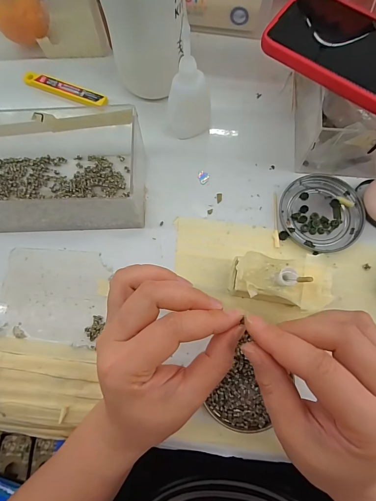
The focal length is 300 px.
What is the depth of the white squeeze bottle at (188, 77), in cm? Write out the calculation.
Edge pixels: (185, 15), (185, 139)
True span ≈ 11.6 cm
Span in the image = 139 - 15 = 124 px
Depth = focal length × true span / span in the image = 300 × 11.6 / 124 = 28.1 cm
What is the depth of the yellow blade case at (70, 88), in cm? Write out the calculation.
Edge pixels: (24, 75), (106, 104)
True span ≈ 9.9 cm
Span in the image = √((106 - 24)² + (104 - 75)²) = 87 px
Depth = focal length × true span / span in the image = 300 × 9.9 / 87 = 34.1 cm
